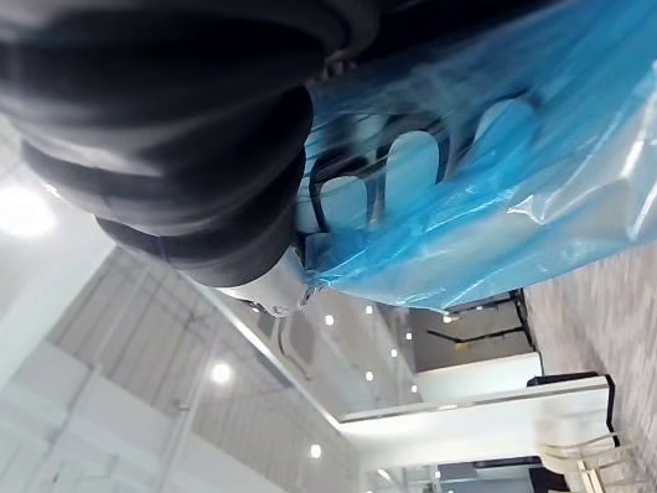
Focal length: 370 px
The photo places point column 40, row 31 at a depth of 4.7 centimetres.
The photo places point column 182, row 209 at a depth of 6.2 centimetres.
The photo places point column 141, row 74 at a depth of 4.9 centimetres.
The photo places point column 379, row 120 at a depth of 8.3 centimetres.
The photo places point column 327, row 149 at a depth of 8.6 centimetres.
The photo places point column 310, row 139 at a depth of 8.4 centimetres.
